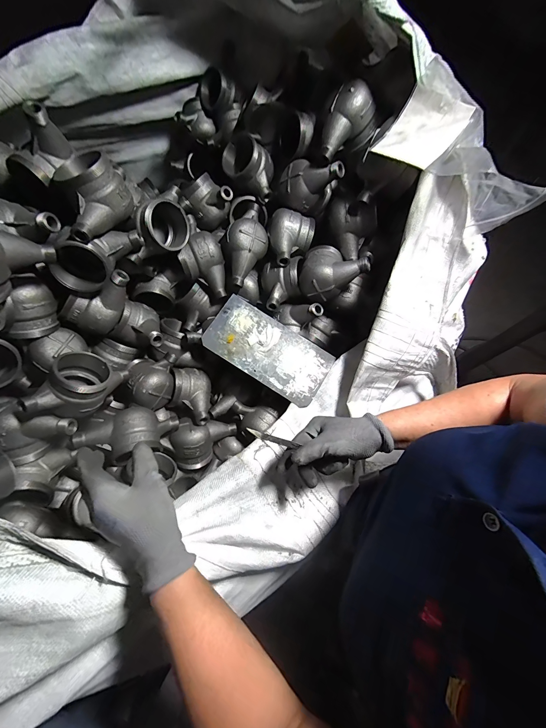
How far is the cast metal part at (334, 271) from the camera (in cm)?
55.9
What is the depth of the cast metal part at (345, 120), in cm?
50.9
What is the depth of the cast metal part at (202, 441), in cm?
59.5
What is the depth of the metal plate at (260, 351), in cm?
57.1
